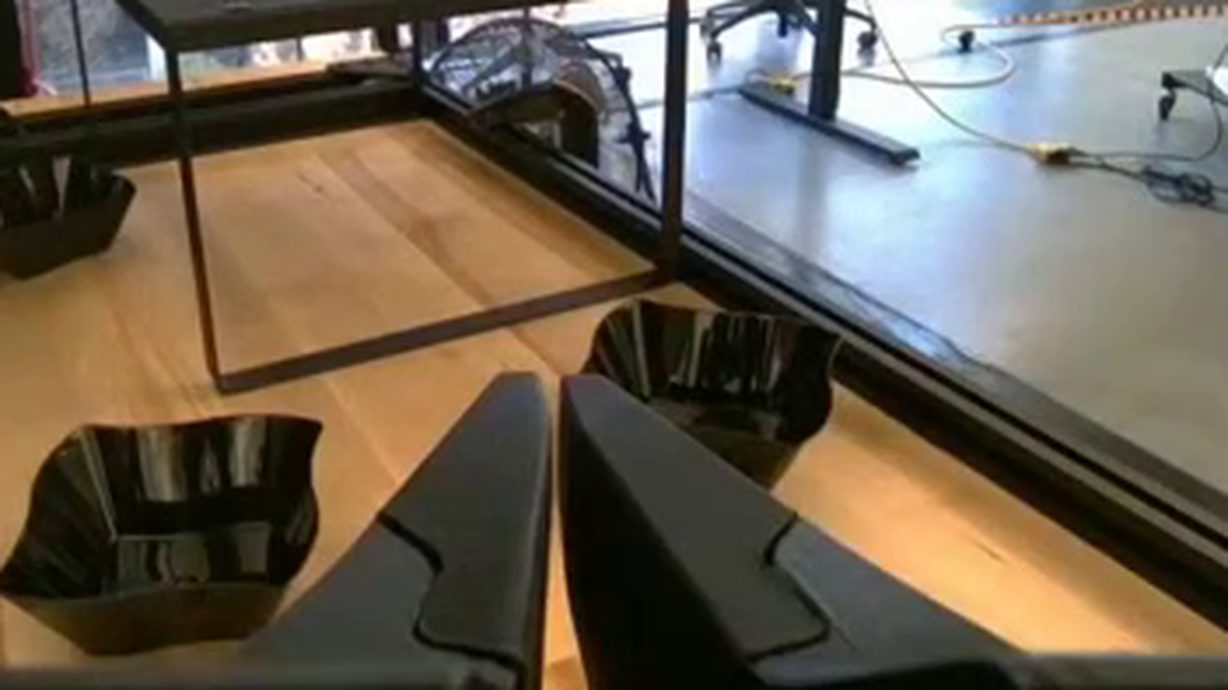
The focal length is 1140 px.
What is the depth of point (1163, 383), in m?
2.061
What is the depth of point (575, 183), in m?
0.636
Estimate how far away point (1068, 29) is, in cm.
431.4
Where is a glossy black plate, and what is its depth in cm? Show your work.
Position in the image: (166, 541)
Edges: (16, 547), (316, 525)
Span in pixels = sqrt((316 - 16)**2 + (547 - 525)**2) = 301 px
True span ~ 9.0 cm
Distance = focal length * true span / span in pixels = 1140 * 9.0 / 301 = 34.1 cm
